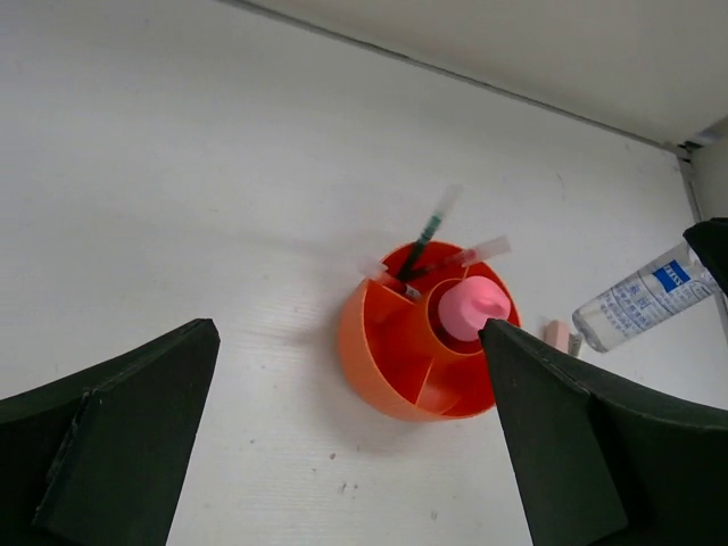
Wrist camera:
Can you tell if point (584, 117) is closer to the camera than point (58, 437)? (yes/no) No.
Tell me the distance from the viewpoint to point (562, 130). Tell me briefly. By my estimate, point (562, 130) is 652 mm from the camera.
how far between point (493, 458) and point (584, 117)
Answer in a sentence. Point (584, 117) lies at a distance from point (493, 458) of about 544 mm.
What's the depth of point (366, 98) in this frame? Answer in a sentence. In this image, the depth of point (366, 98) is roughly 540 mm.
